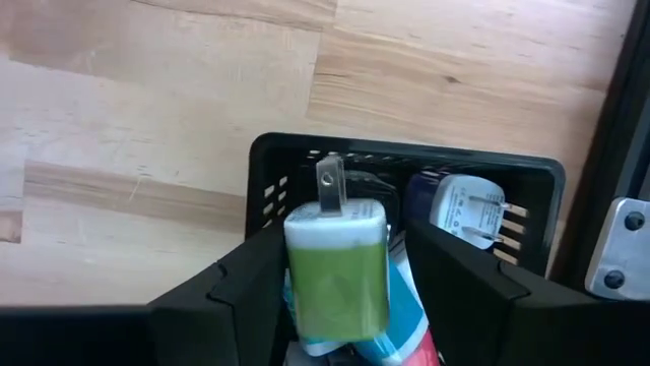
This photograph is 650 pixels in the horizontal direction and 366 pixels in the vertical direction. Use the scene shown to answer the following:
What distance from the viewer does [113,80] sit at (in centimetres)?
15.6

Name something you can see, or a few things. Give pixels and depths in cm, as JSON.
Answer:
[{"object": "green-and-white plug block", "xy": [335, 266], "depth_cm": 8.8}]

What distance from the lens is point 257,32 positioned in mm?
156

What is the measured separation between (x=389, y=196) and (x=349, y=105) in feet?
0.161

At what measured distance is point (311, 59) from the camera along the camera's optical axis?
0.522 feet

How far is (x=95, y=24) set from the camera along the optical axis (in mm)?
151

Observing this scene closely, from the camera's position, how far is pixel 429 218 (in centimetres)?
13.9

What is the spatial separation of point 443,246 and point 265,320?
0.047m

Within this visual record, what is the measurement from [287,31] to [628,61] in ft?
0.558

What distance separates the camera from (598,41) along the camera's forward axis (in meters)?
0.164

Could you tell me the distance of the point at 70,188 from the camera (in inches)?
6.42

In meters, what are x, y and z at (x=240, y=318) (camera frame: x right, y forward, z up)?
(-0.016, 0.062, -0.026)

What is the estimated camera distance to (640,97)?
0.156m

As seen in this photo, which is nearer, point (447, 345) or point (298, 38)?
point (447, 345)

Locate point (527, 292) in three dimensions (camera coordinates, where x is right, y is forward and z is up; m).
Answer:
(0.037, 0.060, -0.020)

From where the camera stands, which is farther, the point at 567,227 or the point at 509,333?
the point at 567,227

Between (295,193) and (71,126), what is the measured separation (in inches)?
4.48

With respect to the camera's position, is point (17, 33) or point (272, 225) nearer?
point (272, 225)
